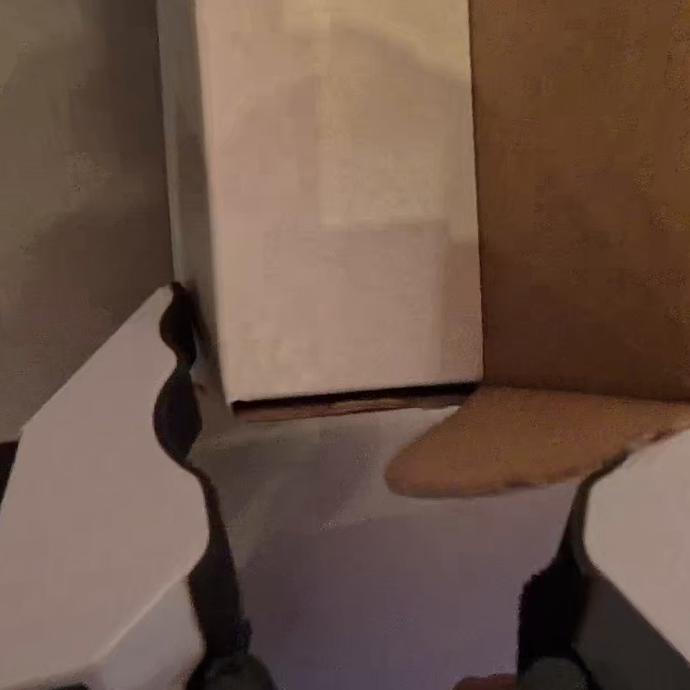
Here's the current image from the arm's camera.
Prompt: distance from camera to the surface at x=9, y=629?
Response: Close to 67 millimetres.

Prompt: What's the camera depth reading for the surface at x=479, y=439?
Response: The camera is 101 millimetres from the surface at x=479, y=439.

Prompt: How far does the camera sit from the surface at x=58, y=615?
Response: I'd say 68 millimetres.

